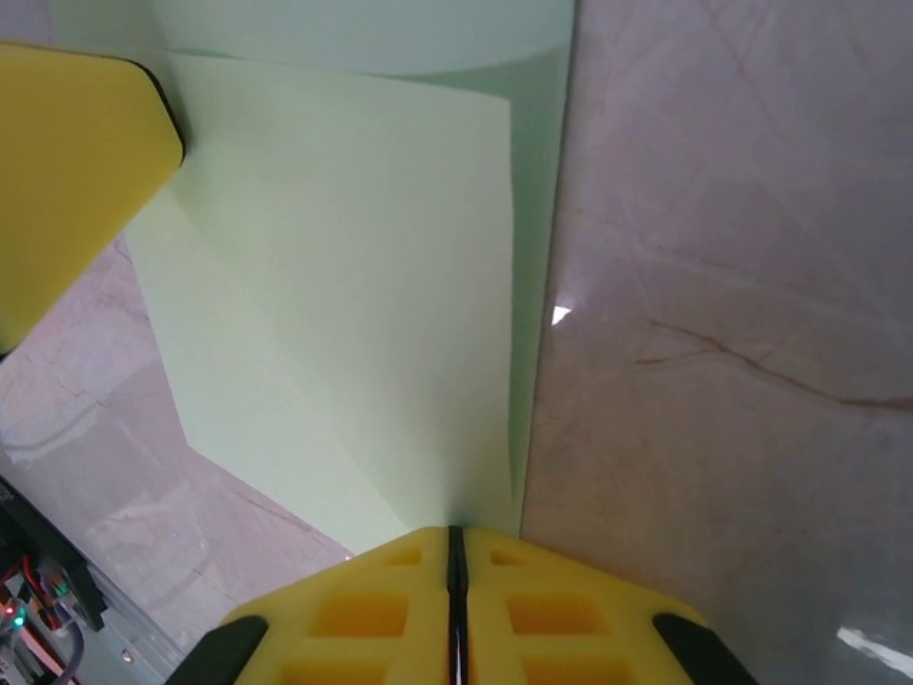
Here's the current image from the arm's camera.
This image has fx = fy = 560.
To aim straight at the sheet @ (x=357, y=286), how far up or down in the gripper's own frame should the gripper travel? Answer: up: 44 mm
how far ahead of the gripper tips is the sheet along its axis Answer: about 9 mm
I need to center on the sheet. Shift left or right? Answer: left
